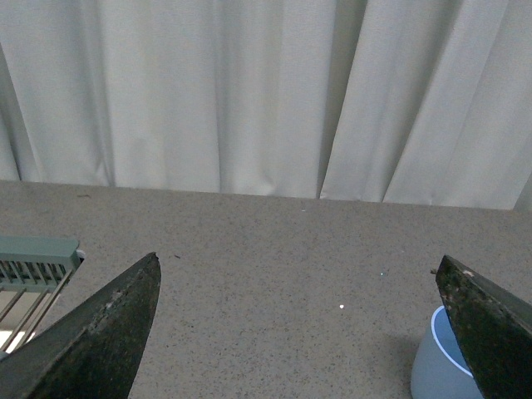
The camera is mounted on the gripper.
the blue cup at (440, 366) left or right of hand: Right.
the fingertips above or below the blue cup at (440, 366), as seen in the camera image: Above.
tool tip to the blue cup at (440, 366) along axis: 9.8 cm.
